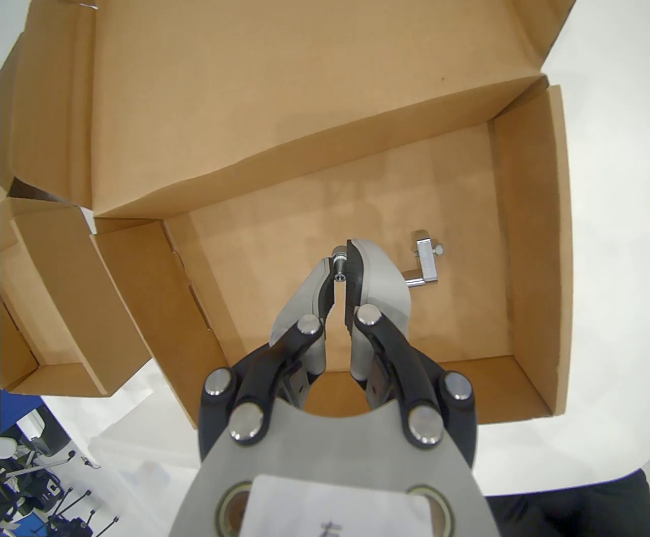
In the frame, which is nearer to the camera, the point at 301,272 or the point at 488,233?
the point at 488,233

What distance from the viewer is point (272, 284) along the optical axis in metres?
0.237

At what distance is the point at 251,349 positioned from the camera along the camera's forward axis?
0.871 feet

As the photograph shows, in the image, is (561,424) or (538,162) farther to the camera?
(561,424)

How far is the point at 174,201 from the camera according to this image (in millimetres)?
191

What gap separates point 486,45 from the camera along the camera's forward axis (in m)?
0.109

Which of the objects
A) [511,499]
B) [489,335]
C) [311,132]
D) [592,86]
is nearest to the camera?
[311,132]

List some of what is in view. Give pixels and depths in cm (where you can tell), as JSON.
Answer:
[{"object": "box", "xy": [283, 214], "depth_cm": 21.5}, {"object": "silver bracket", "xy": [425, 261], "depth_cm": 18.2}, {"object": "small metal pin", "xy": [338, 252]}]

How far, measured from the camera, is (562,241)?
0.130m

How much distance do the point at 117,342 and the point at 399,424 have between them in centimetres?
34.7

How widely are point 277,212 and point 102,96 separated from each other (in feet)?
0.564

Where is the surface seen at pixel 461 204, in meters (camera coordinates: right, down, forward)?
(0.100, -0.041, 0.188)

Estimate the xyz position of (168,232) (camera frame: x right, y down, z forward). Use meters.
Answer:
(-0.168, -0.026, 0.240)

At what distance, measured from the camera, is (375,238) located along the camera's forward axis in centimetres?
20.8

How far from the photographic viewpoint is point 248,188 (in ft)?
0.668

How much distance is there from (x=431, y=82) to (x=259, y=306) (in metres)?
0.225

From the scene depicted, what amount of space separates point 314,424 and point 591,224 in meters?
0.244

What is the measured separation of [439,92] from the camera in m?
0.116
